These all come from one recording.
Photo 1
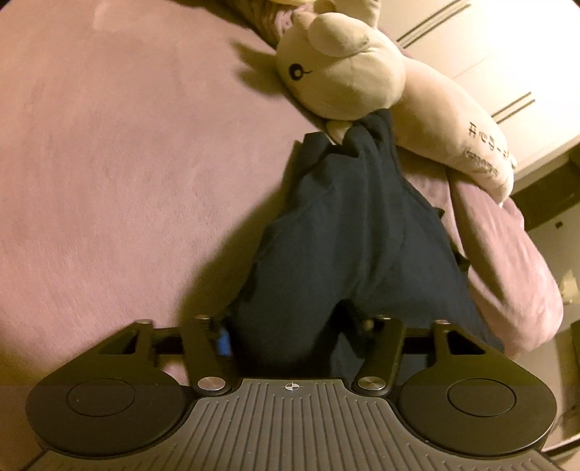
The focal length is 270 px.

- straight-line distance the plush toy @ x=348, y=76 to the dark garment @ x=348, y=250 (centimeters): 24.7
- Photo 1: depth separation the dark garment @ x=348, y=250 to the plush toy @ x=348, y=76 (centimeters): 13.2
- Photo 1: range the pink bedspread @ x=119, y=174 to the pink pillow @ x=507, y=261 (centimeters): 64.2
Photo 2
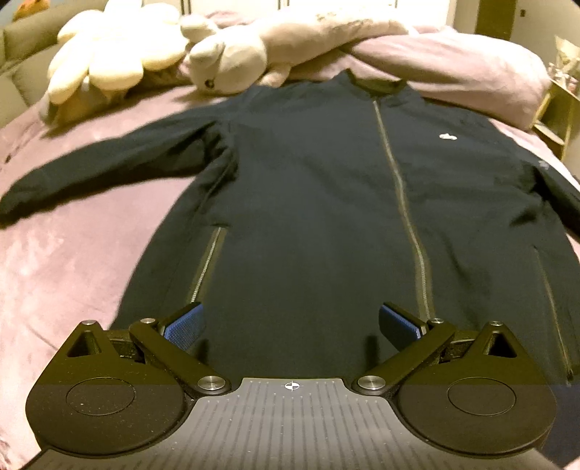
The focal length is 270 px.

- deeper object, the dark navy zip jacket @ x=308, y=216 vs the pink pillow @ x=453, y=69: pink pillow
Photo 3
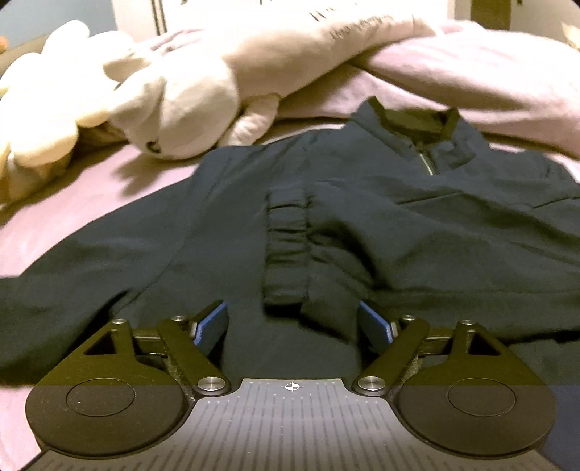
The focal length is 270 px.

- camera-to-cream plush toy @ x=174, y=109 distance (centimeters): 33.1
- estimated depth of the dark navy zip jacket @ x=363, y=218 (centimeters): 18.2
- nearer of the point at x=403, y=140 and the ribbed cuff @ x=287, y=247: ribbed cuff @ x=287, y=247
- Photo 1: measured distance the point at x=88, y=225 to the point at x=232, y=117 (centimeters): 16.9
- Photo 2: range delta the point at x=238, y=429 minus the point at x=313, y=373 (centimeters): -11.4
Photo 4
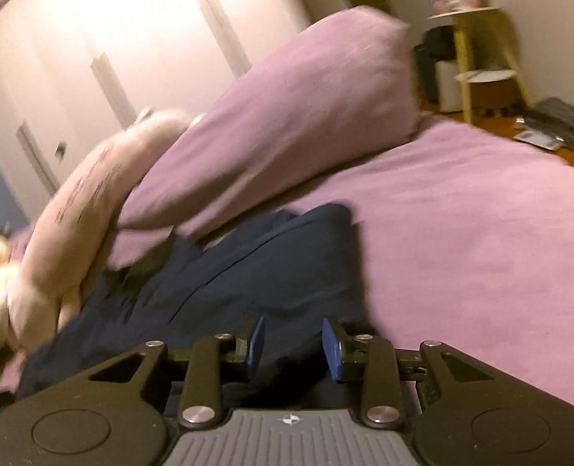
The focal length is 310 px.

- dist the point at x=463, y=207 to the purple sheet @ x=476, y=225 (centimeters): 3.2
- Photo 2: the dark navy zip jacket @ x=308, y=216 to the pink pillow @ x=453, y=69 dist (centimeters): 57.5
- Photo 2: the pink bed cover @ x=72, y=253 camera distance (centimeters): 25.5
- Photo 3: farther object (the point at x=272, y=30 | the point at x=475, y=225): point at x=272, y=30
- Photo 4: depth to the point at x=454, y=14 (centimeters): 119.8
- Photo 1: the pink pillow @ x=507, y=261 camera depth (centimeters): 43.6
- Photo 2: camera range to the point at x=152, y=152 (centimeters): 33.5
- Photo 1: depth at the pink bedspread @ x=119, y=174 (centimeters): 14.1
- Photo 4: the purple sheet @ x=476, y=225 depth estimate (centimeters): 25.1
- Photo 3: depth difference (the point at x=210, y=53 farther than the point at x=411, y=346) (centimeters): 24.9
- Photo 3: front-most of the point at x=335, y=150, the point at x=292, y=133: point at x=335, y=150
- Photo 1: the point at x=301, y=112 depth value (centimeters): 33.9
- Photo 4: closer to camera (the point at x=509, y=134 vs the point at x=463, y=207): point at x=463, y=207
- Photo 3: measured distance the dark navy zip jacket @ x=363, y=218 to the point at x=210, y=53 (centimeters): 34.5
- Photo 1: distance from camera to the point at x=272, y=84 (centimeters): 32.3
